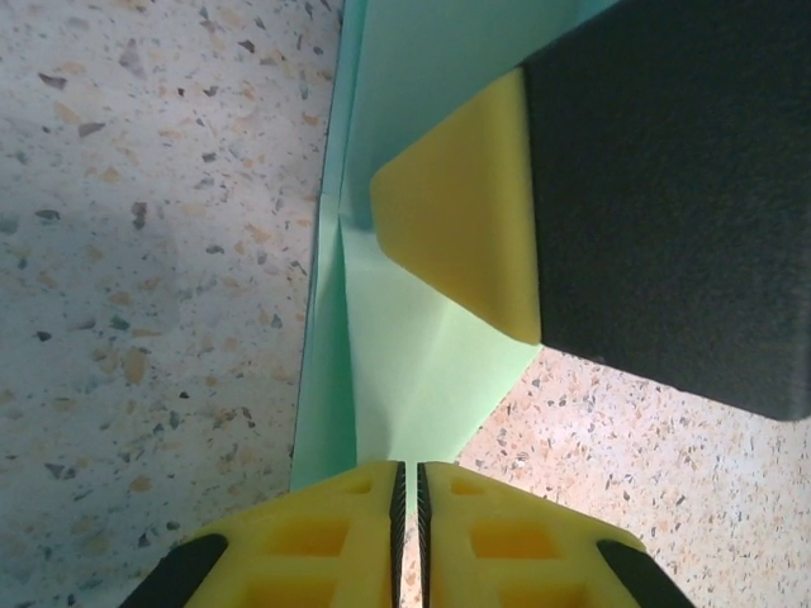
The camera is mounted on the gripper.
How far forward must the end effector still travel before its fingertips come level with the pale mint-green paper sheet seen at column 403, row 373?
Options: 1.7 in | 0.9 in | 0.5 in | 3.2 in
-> 0.9 in
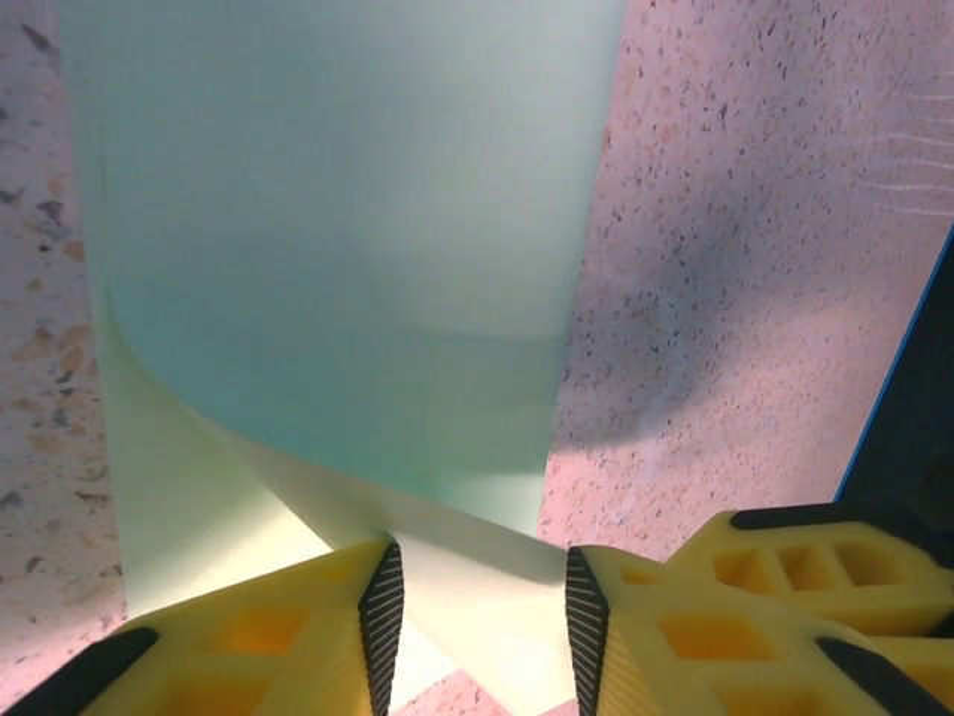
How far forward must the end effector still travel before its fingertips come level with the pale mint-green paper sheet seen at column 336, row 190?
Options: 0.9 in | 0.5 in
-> 0.9 in
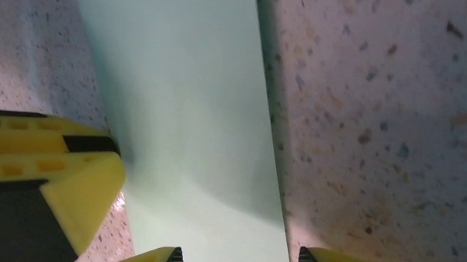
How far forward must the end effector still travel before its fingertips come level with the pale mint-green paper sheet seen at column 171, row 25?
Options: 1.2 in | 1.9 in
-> 1.9 in
